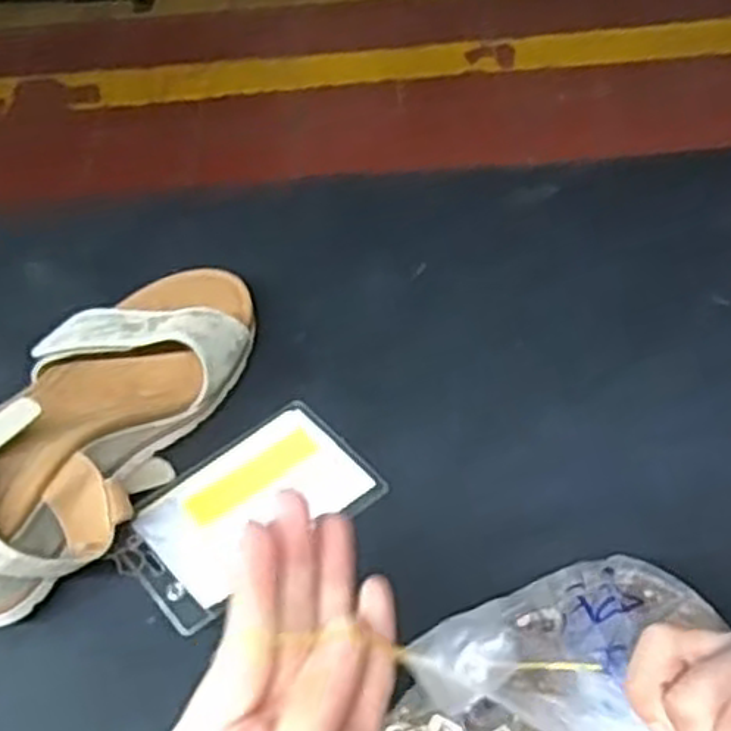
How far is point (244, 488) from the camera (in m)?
0.490
